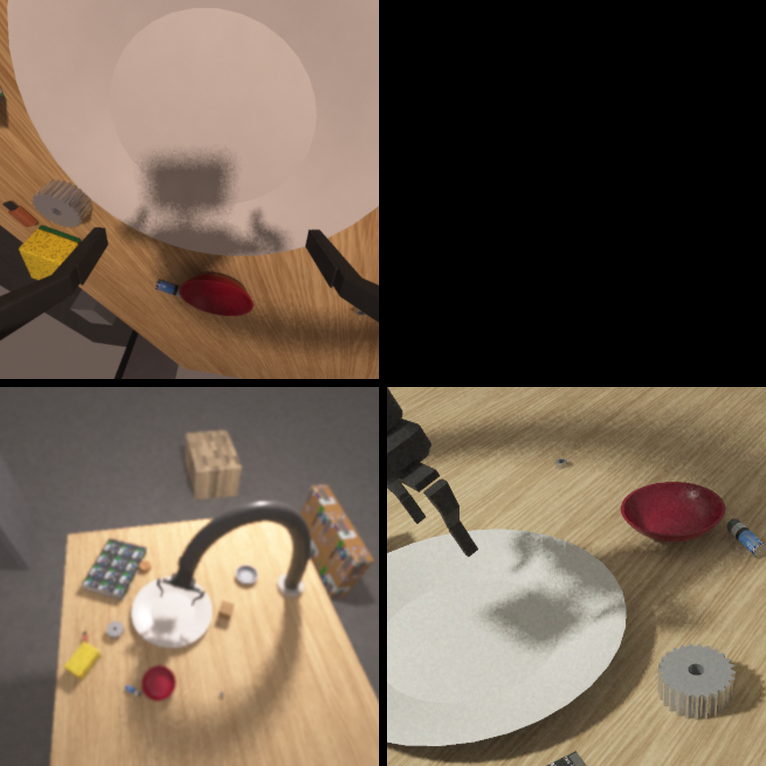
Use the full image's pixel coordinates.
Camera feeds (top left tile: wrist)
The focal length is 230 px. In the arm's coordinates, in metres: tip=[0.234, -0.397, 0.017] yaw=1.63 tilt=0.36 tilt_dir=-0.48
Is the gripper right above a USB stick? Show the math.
USB stick: pixel (21, 213)
Where the gripper would land: (229, 141)
Offset right in the image ≈ -0.256 m
Offset up in the image ≈ -0.135 m
Image right, in the arm's axes = (cos(yaw), sin(yaw)) = (cos(1.63), sin(1.63)) = (-0.059, 0.998)
Image up, in the arm's axes = (-sin(yaw), cos(yaw)) = (-0.998, -0.059)
Move = offset right * image right + offset up * image up = -0.256 * (-0.059, 0.998) + (-0.135) * (-0.998, -0.059) = (0.150, -0.248) m
New position = tip + move = (0.234, -0.397) + (0.150, -0.248) = (0.384, -0.645) m
Length of the move = sqrt(0.150^2 + (-0.248)^2) = 0.290 m
Lined up (within 0.02 m)? 0.290 >= 0.02, so no
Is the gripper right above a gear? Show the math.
Gear: pixel (64, 201)
Where the gripper would land: (229, 141)
Offset right in the image ≈ -0.160 m
Offset up in the image ≈ -0.079 m
Image right, in the arm's axes = (cos(yaw), sin(yaw)) = (cos(1.63), sin(1.63)) = (-0.059, 0.998)
Image up, in the arm's axes = (-sin(yaw), cos(yaw)) = (-0.998, -0.059)
Move = offset right * image right + offset up * image up = -0.160 * (-0.059, 0.998) + (-0.079) * (-0.998, -0.059) = (0.088, -0.155) m
New position = tip + move = (0.234, -0.397) + (0.088, -0.155) = (0.322, -0.552) m
Length of the move = sqrt(0.088^2 + (-0.155)^2) = 0.178 m
Lined up (within 0.02 m)? 0.178 >= 0.02, so no
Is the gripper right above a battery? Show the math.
Battery: pixel (168, 287)
Where the gripper would land: (229, 141)
Offset right in the image ≈ -0.072 m
Offset up in the image ≈ -0.255 m
Image right, in the arm's axes = (cos(yaw), sin(yaw)) = (cos(1.63), sin(1.63)) = (-0.059, 0.998)
Image up, in the arm's axes = (-sin(yaw), cos(yaw)) = (-0.998, -0.059)
Move = offset right * image right + offset up * image up = -0.072 * (-0.059, 0.998) + (-0.255) * (-0.998, -0.059) = (0.259, -0.057) m
New position = tip + move = (0.234, -0.397) + (0.259, -0.057) = (0.493, -0.454) m
Length of the move = sqrt(0.259^2 + (-0.057)^2) = 0.265 m
Lined up (within 0.02 m)? 0.265 >= 0.02, so no
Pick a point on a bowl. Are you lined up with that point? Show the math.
Bowl: pixel (216, 295)
Where the gripper would land: (229, 141)
Offset right in the image ≈ 0.000 m
Offset up in the image ≈ -0.258 m
Image right, in the arm's axes = (cos(yaw), sin(yaw)) = (cos(1.63), sin(1.63)) = (-0.059, 0.998)
Image up, in the arm's axes = (-sin(yaw), cos(yaw)) = (-0.998, -0.059)
Move = offset right * image right + offset up * image up = 0.000 * (-0.059, 0.998) + (-0.258) * (-0.998, -0.059) = (0.257, 0.015) m
New position = tip + move = (0.234, -0.397) + (0.257, 0.015) = (0.491, -0.382) m
Length of the move = sqrt(0.257^2 + 0.015^2) = 0.257 m
Lined up (within 0.02 m)? 0.257 >= 0.02, so no
